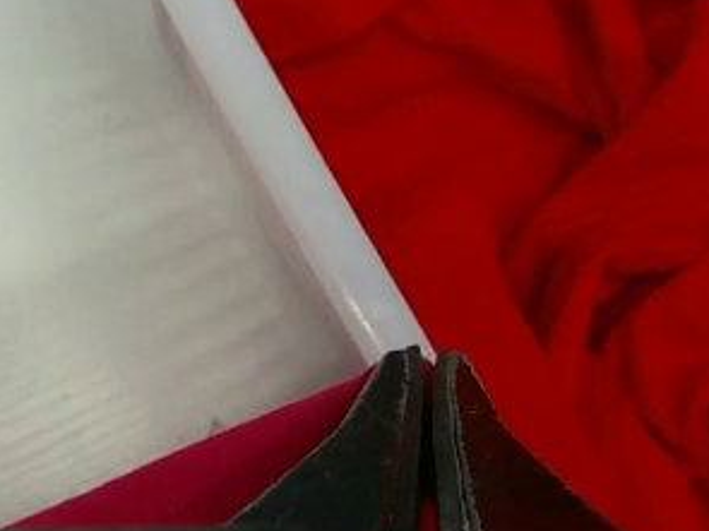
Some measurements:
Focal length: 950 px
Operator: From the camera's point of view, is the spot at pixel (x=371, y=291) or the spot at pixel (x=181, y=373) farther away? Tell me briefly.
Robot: I'd go with the spot at pixel (x=181, y=373).
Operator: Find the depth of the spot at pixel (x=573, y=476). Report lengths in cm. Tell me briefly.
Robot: I'd say 24.8 centimetres.
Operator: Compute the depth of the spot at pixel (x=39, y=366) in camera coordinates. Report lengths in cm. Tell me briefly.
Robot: Its depth is about 26.1 centimetres.
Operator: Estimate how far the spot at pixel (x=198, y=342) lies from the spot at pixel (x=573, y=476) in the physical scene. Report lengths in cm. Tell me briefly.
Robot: They're about 11.3 centimetres apart.
